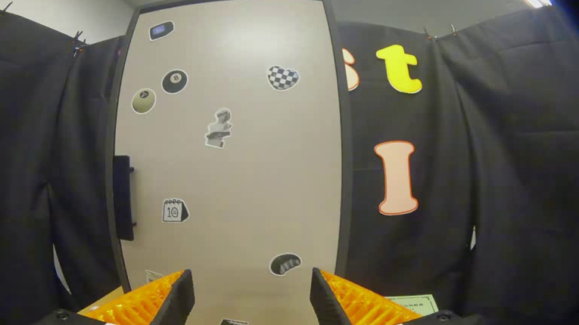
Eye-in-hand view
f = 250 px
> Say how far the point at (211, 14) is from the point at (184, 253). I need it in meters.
0.471 m
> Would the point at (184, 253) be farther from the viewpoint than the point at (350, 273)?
no
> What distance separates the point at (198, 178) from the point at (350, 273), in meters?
0.941 m
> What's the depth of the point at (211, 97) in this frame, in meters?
0.338 m
